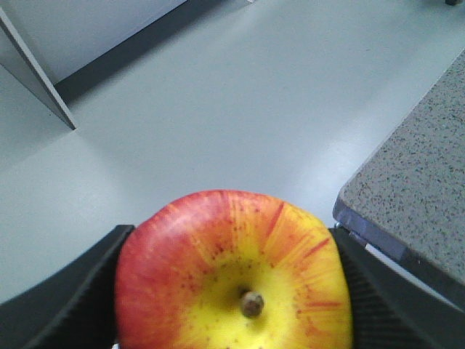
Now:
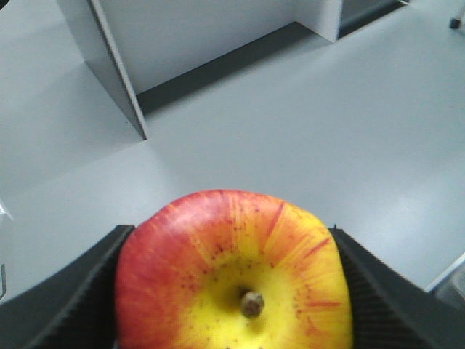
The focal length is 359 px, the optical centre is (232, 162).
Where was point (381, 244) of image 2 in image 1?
[319, 188]
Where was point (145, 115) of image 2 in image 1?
[68, 104]
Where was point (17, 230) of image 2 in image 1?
out of view
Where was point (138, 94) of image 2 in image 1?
[56, 84]
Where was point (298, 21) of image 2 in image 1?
out of view
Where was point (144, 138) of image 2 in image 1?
[73, 128]
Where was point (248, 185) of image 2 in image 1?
[188, 156]
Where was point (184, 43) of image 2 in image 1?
[96, 21]
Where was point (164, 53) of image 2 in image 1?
[76, 35]
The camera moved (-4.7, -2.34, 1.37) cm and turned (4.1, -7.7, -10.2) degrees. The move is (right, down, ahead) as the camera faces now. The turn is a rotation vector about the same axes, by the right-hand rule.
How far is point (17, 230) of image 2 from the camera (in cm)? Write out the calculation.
In image 1: out of view, so can't triangulate
Depth ≈ 136.2 cm
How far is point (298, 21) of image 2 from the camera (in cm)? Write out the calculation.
In image 1: out of view, so can't triangulate
Depth ≈ 215.1 cm
